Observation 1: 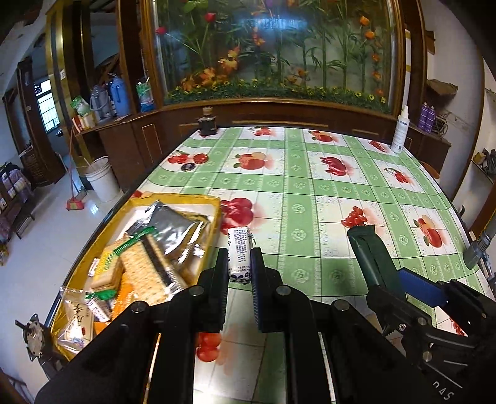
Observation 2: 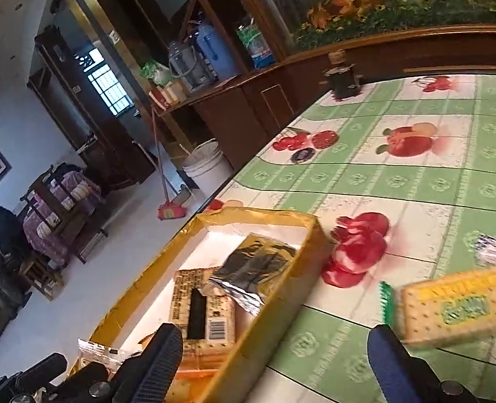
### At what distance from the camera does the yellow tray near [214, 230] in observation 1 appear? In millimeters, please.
242

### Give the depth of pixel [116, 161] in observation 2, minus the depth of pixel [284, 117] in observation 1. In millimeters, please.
2517

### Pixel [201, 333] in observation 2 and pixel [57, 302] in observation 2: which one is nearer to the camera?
pixel [201, 333] in observation 2

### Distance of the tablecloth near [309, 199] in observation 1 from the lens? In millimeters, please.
334

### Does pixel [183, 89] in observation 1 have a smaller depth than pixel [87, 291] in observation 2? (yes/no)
Yes.

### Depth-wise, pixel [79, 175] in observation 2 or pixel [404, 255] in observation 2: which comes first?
pixel [404, 255] in observation 2

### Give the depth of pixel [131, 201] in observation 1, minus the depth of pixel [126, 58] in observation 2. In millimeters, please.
-1558

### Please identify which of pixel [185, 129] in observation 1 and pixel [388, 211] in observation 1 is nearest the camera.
pixel [388, 211] in observation 1

